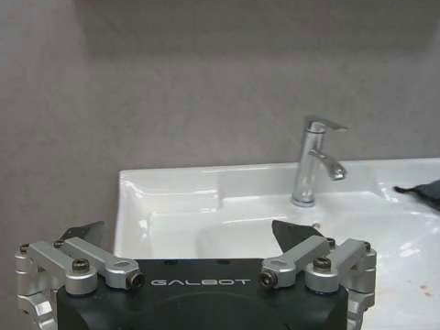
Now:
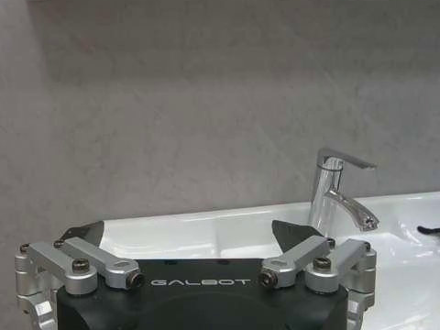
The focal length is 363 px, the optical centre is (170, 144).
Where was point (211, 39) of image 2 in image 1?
[219, 23]
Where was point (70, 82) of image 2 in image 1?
[104, 57]
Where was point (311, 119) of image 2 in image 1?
[303, 92]
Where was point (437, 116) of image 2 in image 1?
[418, 92]
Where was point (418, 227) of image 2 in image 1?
[394, 187]
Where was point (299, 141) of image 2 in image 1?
[292, 110]
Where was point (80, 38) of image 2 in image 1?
[113, 21]
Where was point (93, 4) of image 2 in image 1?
out of view
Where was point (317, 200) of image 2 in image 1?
[303, 159]
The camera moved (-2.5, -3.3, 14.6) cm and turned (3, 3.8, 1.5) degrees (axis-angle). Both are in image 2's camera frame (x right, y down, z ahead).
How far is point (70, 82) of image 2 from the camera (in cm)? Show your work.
Same point in image 1: (104, 57)
Lens distortion: small
Without the rotation = (104, 57) rotated by (-3, -3.8, -1.5) degrees = (78, 78)
Parallax in x = 78 - 70 = 8 px, too small to triangulate
Depth by eye ≈ 57.2 cm
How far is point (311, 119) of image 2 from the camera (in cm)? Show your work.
Same point in image 1: (303, 92)
Lens distortion: small
Without the rotation = (303, 92) rotated by (-3, -3.8, -1.5) degrees = (274, 109)
Parallax in x = 274 - 311 = -37 px
Pixels from centre = 274 - 170 = 104 px
Depth = (focal length × move right - pixels from centre × move ahead) / parallax = (363 × (-2.5) - 104 × 14.6) / (-37) = (-907.5 - 1518.4) / (-37) = -2425.9 / (-37) = 65.6 cm
